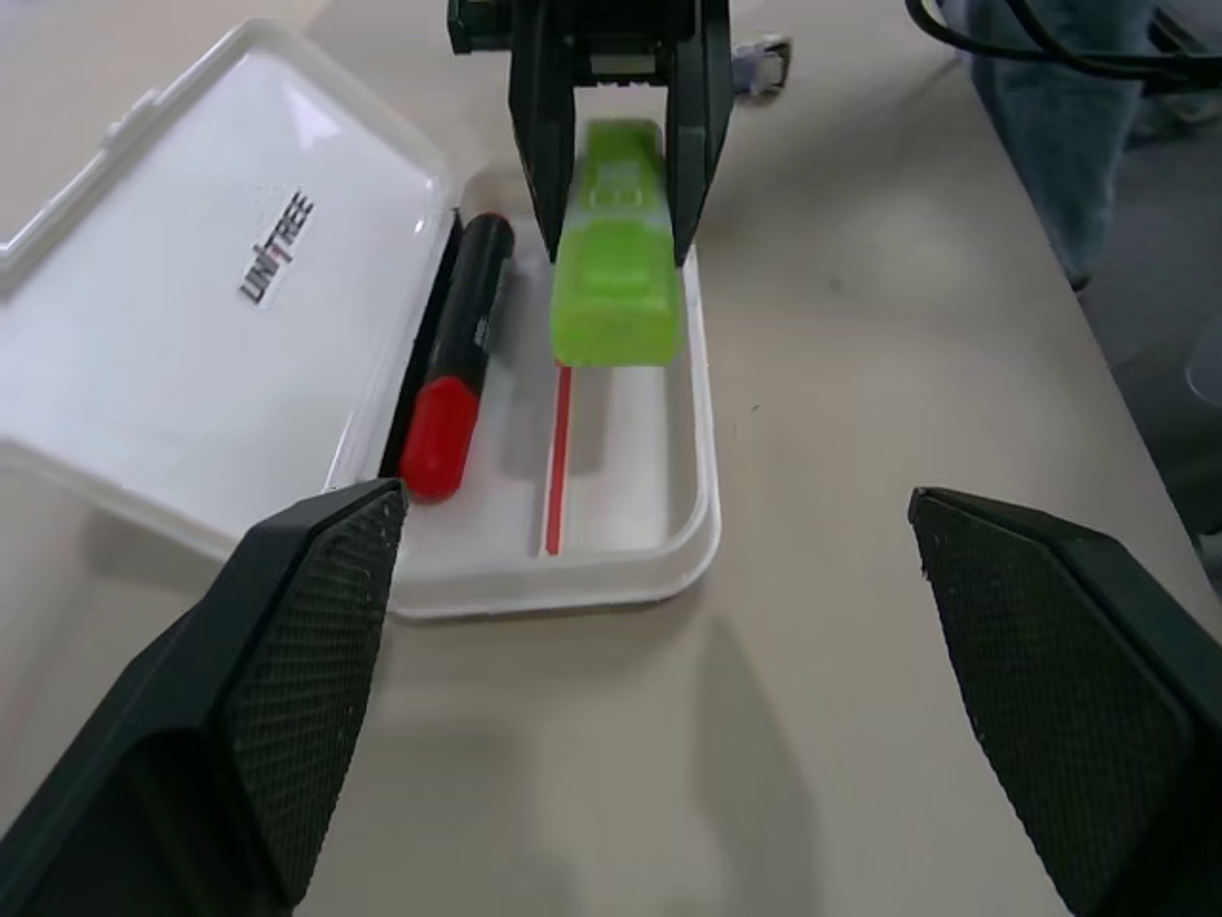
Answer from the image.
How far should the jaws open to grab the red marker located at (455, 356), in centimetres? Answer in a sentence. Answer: Measured across, the red marker located at (455, 356) comes to 1.6 centimetres.
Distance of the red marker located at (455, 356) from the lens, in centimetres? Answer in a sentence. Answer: The red marker located at (455, 356) lies at roughly 21.4 centimetres from the camera.
